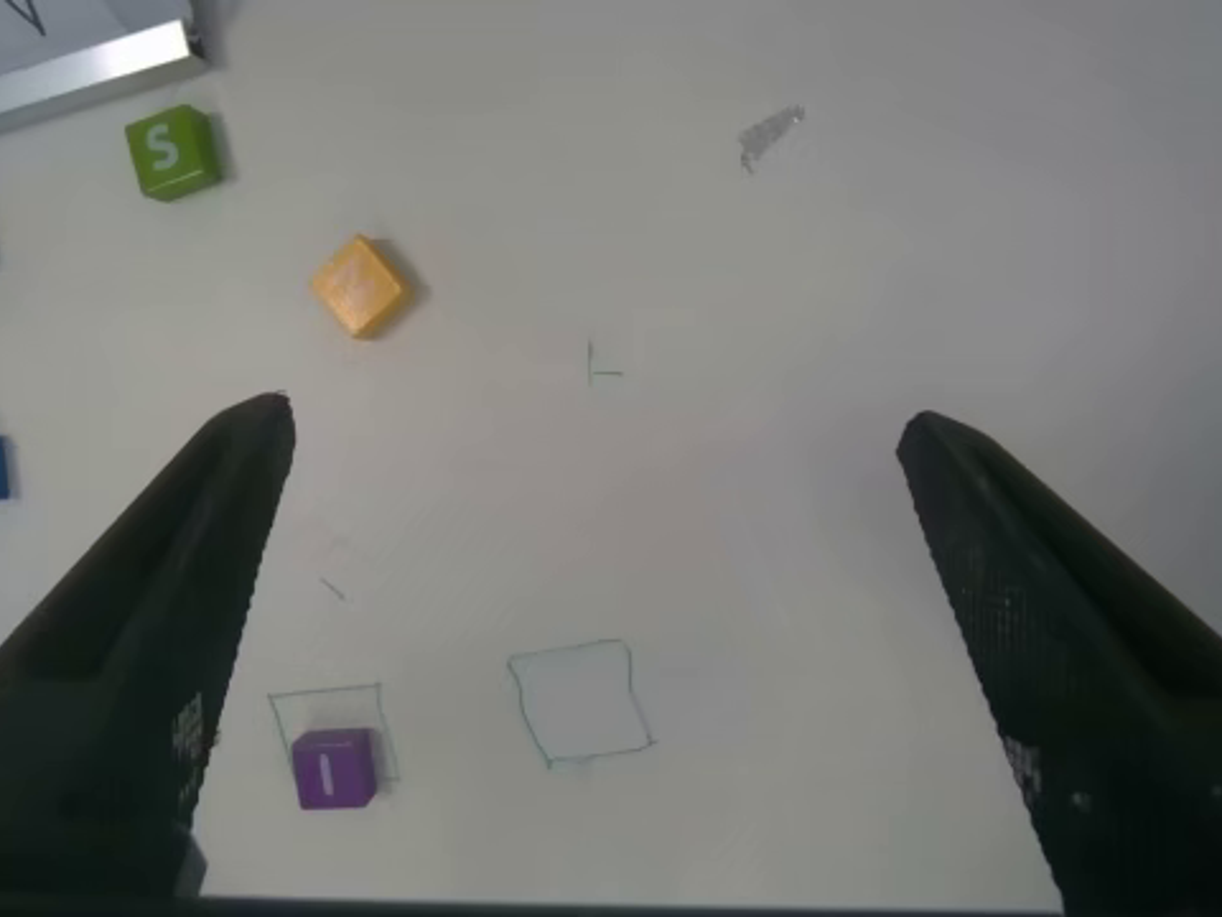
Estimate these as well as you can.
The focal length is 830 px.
Tell me how wide the green square is. Tell me briefly. That'd be about 32 millimeters.
